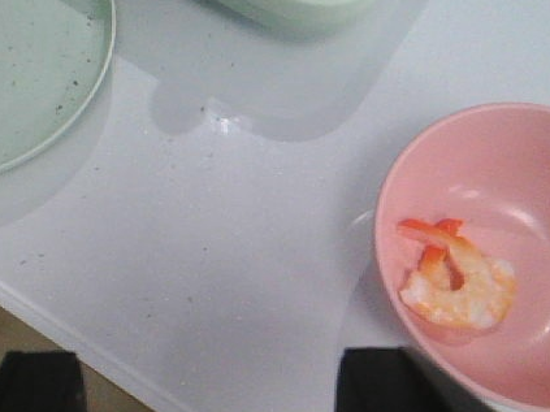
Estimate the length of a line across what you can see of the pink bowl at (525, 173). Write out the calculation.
Real size ≈ 12.8 cm
Opposite edges: (495, 104), (495, 399)
Size in pixels = 399 - 104 = 295 px
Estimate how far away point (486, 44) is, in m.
0.370
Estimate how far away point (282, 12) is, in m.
0.314
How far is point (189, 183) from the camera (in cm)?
33.7
